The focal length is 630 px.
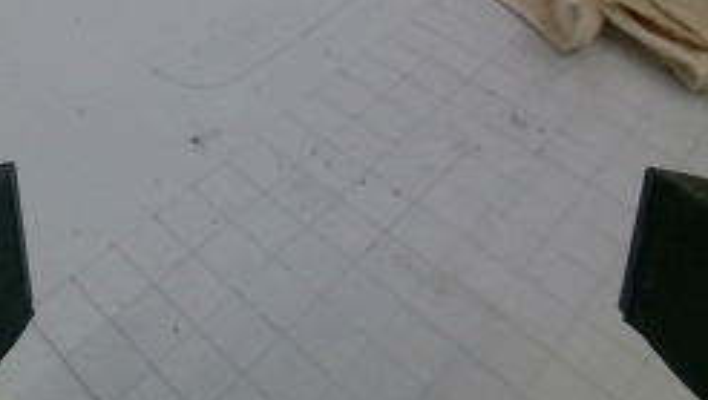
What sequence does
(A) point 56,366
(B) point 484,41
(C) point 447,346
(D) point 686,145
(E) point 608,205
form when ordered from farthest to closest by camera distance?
(B) point 484,41 > (D) point 686,145 > (E) point 608,205 > (C) point 447,346 > (A) point 56,366

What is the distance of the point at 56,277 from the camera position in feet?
0.73

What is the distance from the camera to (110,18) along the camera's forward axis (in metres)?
0.31

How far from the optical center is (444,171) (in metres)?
0.28

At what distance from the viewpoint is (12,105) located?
0.27 m

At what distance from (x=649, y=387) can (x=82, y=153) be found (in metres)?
0.23

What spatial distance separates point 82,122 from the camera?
267 mm

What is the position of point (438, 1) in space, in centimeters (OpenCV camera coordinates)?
(4.6, -11.0, 34.9)

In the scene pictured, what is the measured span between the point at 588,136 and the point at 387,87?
9.2 cm

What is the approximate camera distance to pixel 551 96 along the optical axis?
0.31 m

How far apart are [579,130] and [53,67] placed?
251 mm

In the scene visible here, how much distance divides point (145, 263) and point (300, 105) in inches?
4.16

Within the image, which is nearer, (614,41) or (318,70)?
(318,70)

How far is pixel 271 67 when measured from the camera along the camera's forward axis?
0.30 m

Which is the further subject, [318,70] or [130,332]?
[318,70]

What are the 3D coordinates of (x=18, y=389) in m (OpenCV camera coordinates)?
(-0.110, 0.063, 0.196)

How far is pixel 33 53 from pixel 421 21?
203 millimetres

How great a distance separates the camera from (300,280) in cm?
23.4

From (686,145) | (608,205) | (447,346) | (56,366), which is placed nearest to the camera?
(56,366)

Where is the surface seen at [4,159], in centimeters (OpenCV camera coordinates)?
(-15.0, -1.7, 25.0)

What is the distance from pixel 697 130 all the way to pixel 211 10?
24.3 cm

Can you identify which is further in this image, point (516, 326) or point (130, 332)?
point (516, 326)

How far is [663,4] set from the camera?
324 mm
